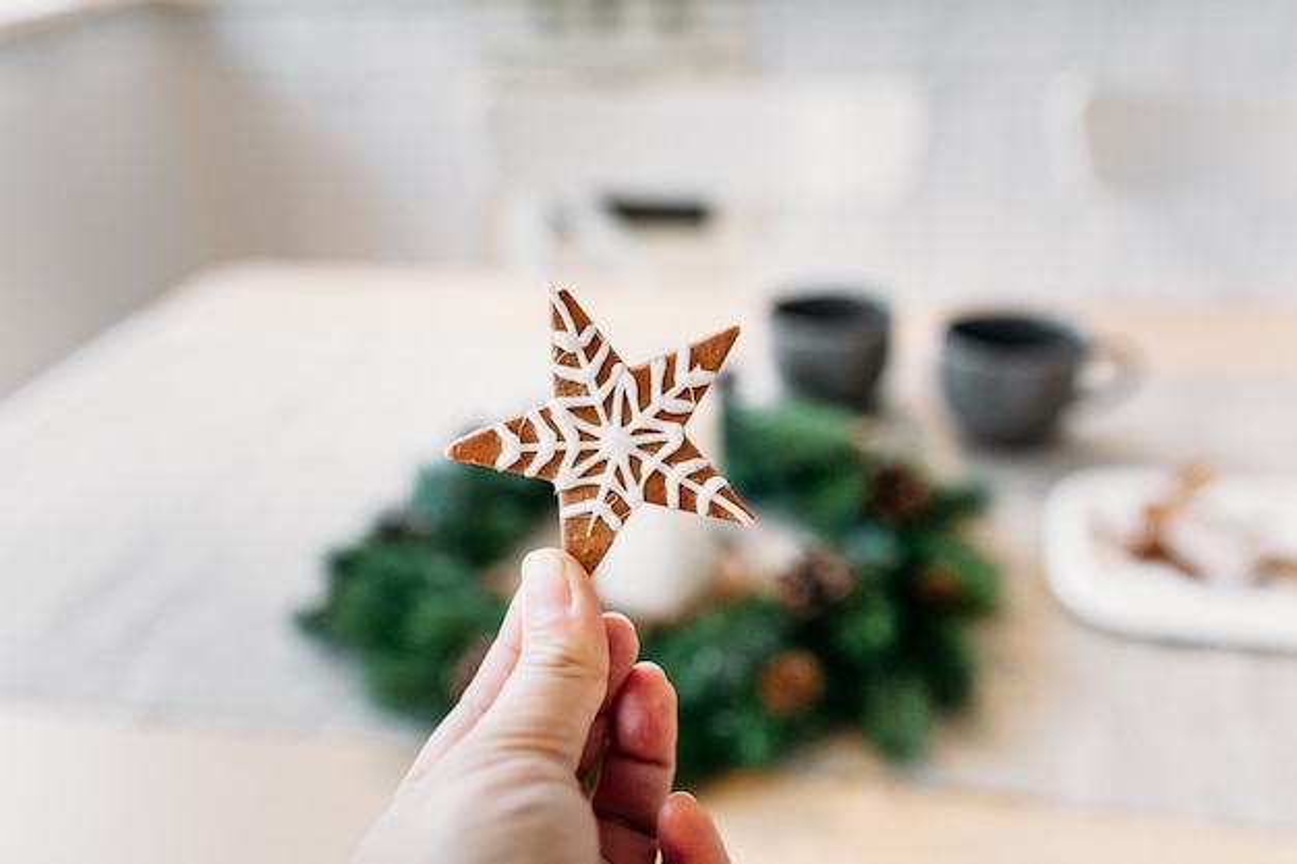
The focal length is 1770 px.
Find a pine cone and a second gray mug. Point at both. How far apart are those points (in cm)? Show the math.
Pine cone: at (815, 583), depth ≈ 93.8 cm
Second gray mug: at (1020, 376), depth ≈ 113.6 cm
Difference in the image plane ≈ 19.0 cm
Depth difference = 113.6 − 93.8 = 19.8 cm
Distance = √(difference in the image plane² + depth difference²) = √(19.0² + 19.8²) = 27.4 cm
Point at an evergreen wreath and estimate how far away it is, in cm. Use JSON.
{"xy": [728, 649], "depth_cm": 91.0}
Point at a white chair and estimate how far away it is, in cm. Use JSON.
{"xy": [697, 166], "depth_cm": 167.6}
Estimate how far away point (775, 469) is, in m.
1.105
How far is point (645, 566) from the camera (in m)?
0.966
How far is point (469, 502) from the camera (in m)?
1.072
